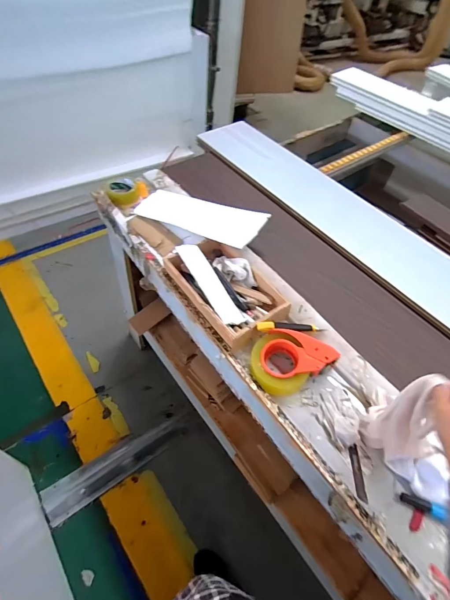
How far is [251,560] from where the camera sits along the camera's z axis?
111.5 cm

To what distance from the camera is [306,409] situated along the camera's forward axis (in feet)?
2.139

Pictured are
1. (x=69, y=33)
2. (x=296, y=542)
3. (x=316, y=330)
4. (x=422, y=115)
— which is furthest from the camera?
(x=69, y=33)

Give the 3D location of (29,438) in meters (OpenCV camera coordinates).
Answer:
(-0.736, 0.523, 1.253)

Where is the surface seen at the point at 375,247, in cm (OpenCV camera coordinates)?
(44.4, -15.4, 98.1)

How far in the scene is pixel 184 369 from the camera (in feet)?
4.071

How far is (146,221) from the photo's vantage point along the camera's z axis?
0.950 metres

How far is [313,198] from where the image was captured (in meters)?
1.063

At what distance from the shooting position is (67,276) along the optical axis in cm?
181.5

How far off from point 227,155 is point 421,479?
1.106 metres

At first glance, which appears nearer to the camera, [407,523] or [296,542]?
[407,523]

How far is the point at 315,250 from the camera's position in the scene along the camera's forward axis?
931mm

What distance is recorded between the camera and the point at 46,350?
150.3 centimetres

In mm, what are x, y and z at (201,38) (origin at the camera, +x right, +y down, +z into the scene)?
(-130, -1467, 1864)

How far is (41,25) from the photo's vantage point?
5.810 ft

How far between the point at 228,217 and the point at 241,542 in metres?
1.086

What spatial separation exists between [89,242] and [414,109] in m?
1.730

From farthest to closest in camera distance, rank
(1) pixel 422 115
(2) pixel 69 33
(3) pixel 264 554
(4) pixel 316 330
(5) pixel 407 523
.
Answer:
(2) pixel 69 33
(1) pixel 422 115
(3) pixel 264 554
(4) pixel 316 330
(5) pixel 407 523

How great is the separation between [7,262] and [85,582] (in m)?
1.494

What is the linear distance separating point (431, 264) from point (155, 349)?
3.257 feet

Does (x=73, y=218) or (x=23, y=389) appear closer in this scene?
(x=23, y=389)

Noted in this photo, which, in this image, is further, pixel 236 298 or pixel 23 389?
pixel 23 389

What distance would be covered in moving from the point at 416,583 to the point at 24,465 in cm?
122.5
